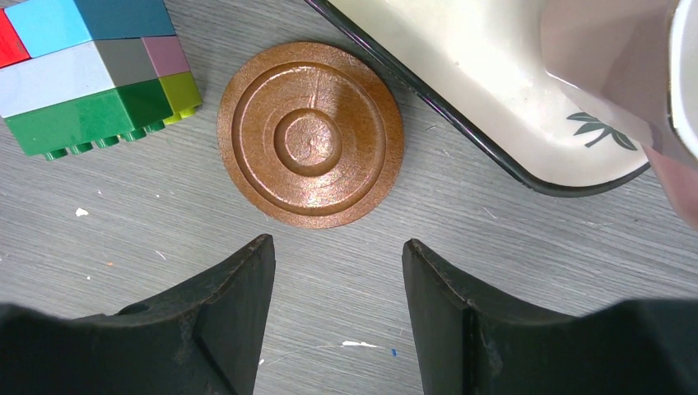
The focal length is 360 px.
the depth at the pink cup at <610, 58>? 10.2cm.
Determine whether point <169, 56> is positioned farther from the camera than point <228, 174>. No.
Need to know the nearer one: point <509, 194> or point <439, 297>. Point <439, 297>.
